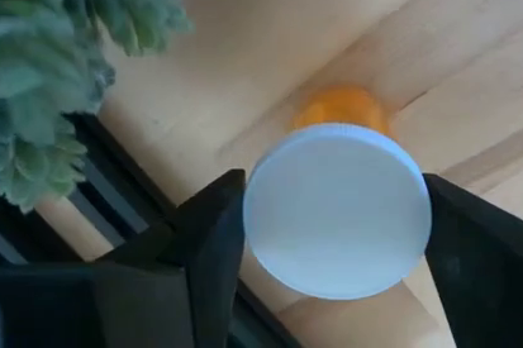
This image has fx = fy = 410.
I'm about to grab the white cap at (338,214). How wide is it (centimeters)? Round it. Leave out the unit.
4

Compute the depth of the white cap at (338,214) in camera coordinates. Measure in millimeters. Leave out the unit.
89

